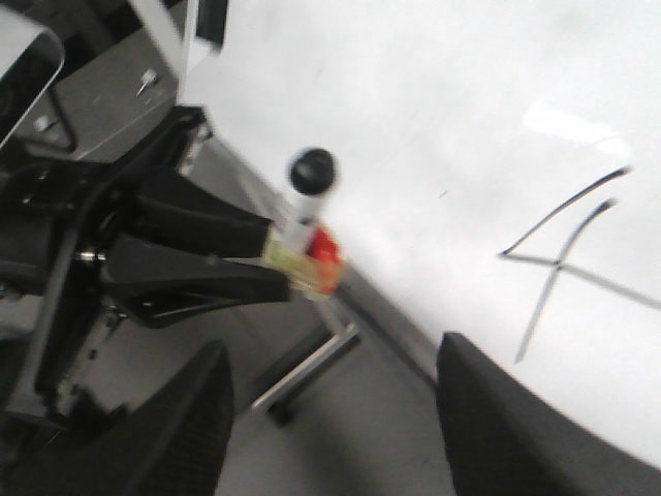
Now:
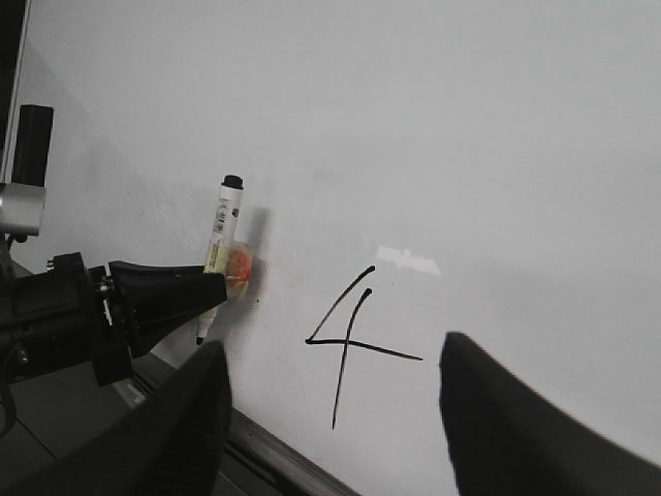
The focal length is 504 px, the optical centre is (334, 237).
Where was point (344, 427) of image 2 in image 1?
[532, 363]
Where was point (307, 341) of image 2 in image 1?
[501, 254]
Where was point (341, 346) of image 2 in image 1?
[547, 270]
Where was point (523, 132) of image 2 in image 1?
out of view
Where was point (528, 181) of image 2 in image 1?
out of view
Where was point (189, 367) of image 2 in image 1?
on the gripper
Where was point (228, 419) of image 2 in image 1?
on the gripper
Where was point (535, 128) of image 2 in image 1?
out of view
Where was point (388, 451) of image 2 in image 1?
[595, 411]
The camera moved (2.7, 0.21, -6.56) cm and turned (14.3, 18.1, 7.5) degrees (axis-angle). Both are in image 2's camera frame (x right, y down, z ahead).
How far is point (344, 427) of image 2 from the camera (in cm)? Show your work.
Match in image 1: (532, 363)
Lens distortion: small
With the camera's turn undone = (532, 363) rotated by (-14.3, -18.1, -7.5) degrees = (396, 475)
Shift in x = 396 − 344 = 52 px
Pixels from centre = 396 − 334 = 62 px
Depth = (focal length × move right − pixels from centre × move ahead) / shift = (504 × 2.7 − 62 × (-6.56)) / 52 = (1360.8 − (-406.72)) / 52 = 1767.52 / 52 = 34.0 cm
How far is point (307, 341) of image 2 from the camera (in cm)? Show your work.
Match in image 1: (501, 254)
Lens distortion: small
With the camera's turn undone = (501, 254) rotated by (-14.3, -18.1, -7.5) degrees = (348, 368)
Shift in x = 348 − 307 = 41 px
Pixels from centre = 348 − 334 = 14 px
Depth = (focal length × move right − pixels from centre × move ahead) / shift = (504 × 2.7 − 14 × (-6.56)) / 41 = (1360.8 − (-91.84)) / 41 = 1452.64 / 41 = 35.4 cm
